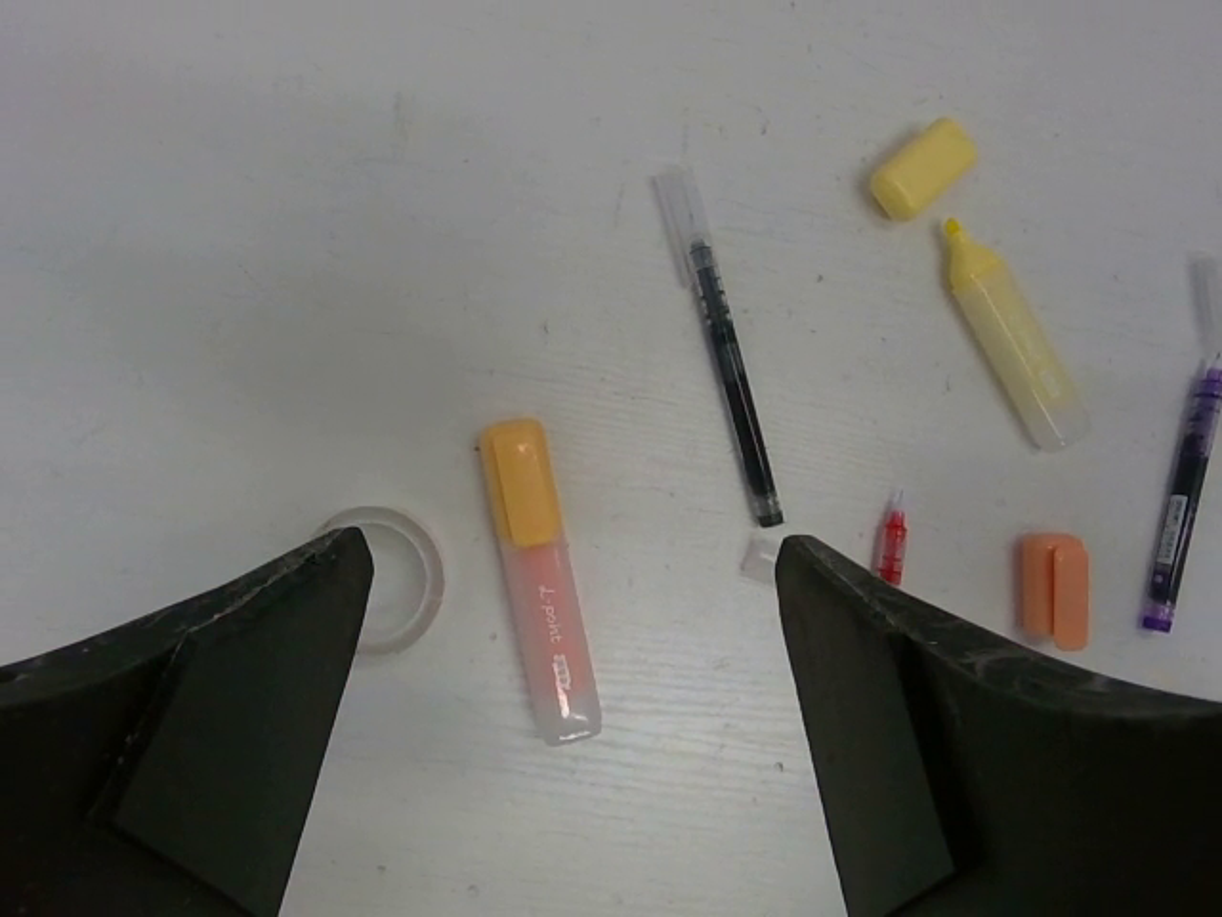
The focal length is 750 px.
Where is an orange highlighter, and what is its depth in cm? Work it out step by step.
Position in the image: (524, 497)
Endpoints: (508, 421), (572, 739)
Apparent span = √((572 − 508)² + (739 − 421)²) = 324 px
Real span ≈ 11.9 cm
Distance from the camera = focal length × real span / apparent span = 750 × 11.9 / 324 = 27.5 cm
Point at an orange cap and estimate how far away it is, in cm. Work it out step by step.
Position in the image: (516, 457)
Endpoints: (508, 423), (533, 544)
Apparent span = √((533 − 508)² + (544 − 423)²) = 124 px
Real span ≈ 4.4 cm
Distance from the camera = focal length × real span / apparent span = 750 × 4.4 / 124 = 26.6 cm
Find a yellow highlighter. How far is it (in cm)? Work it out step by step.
Position in the image: (1037, 383)
Endpoints: (947, 223), (1069, 441)
Apparent span = √((1069 − 947)² + (441 − 223)²) = 250 px
Real span ≈ 10.1 cm
Distance from the camera = focal length × real span / apparent span = 750 × 10.1 / 250 = 30.3 cm
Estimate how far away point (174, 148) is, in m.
0.267
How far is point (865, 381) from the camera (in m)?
0.302
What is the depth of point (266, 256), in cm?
27.1
